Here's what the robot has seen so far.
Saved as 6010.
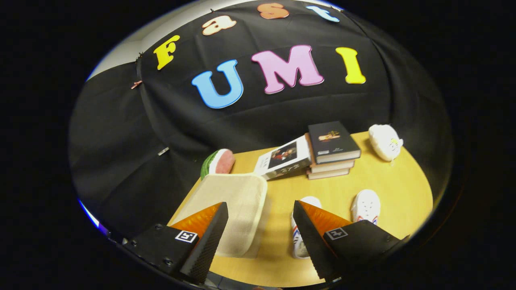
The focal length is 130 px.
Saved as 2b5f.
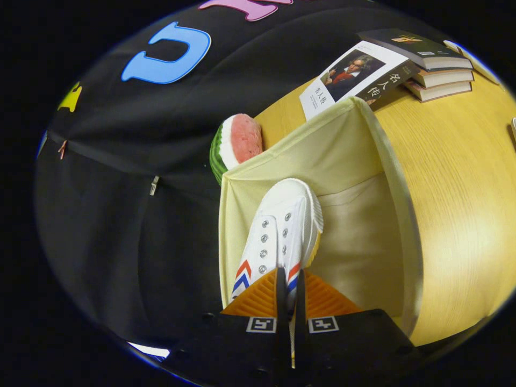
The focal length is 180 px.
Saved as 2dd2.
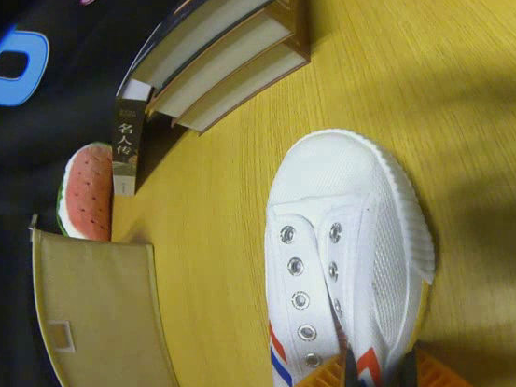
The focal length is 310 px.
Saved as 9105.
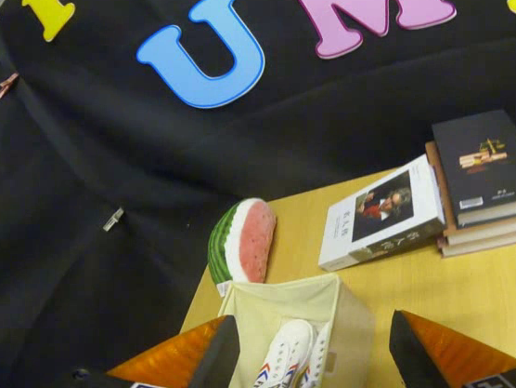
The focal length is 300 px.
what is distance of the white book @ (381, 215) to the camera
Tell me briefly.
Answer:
Roughly 51.1 cm from the viewpoint.
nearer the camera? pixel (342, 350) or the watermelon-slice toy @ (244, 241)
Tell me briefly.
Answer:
Pixel (342, 350), I think.
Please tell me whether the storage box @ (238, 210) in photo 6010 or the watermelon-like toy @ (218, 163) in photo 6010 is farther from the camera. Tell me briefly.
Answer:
That's the watermelon-like toy.
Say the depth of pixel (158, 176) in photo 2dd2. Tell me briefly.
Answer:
Pixel (158, 176) in photo 2dd2 sits about 44.5 cm away.
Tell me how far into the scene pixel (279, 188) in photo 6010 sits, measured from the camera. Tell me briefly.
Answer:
It's roughly 50.4 cm from the lens.
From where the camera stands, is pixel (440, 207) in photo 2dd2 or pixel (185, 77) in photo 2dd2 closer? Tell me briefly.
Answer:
Going with pixel (440, 207) in photo 2dd2.
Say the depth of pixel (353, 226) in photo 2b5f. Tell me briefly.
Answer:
I'd say 24.6 cm.
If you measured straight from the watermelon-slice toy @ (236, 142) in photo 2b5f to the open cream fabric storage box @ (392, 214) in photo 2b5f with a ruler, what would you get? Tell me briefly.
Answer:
About 35.2 cm apart.
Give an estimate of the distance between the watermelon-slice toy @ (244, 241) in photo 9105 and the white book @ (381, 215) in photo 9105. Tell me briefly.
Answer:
It's about 29.7 cm.
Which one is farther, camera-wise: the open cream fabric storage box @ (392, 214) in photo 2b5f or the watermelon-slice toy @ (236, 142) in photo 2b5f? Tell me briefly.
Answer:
The watermelon-slice toy sits farther back.
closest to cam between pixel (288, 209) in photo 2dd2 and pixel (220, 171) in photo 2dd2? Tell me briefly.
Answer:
Pixel (288, 209) in photo 2dd2.
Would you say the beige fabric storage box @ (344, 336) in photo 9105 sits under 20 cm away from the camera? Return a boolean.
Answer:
False
